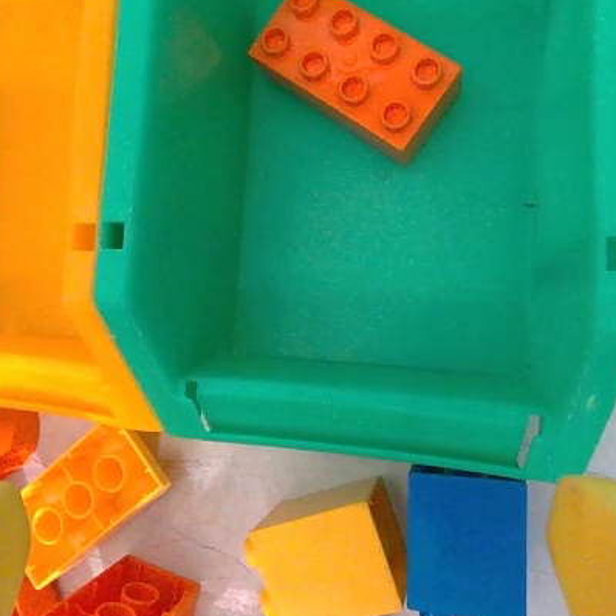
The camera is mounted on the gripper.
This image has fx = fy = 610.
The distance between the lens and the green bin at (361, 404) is 0.16 m.
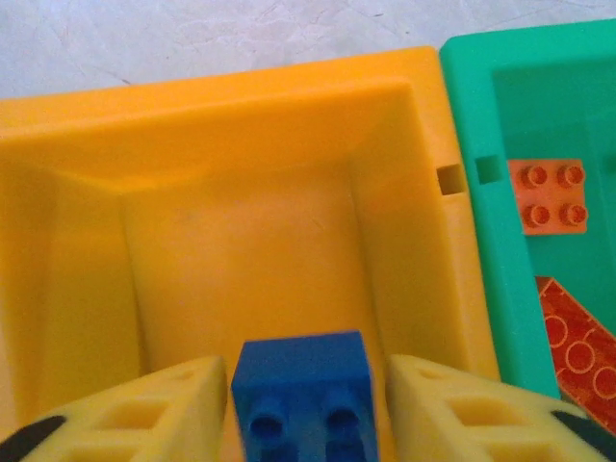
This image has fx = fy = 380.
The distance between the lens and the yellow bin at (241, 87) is 0.09 m.
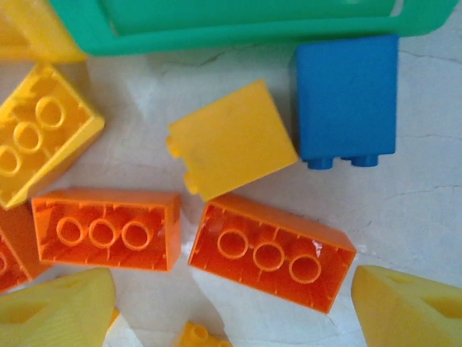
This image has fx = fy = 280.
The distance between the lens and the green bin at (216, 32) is 0.09 m.
